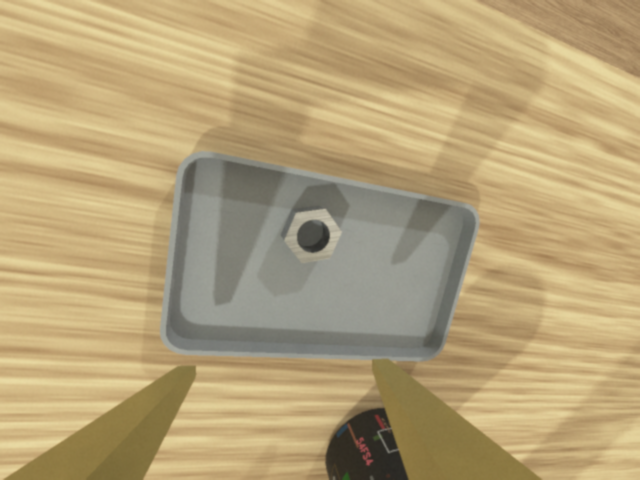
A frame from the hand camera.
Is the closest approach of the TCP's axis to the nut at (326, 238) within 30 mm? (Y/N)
N
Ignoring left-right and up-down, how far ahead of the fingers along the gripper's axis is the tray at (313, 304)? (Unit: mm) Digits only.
37
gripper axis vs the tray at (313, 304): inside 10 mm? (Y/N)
N
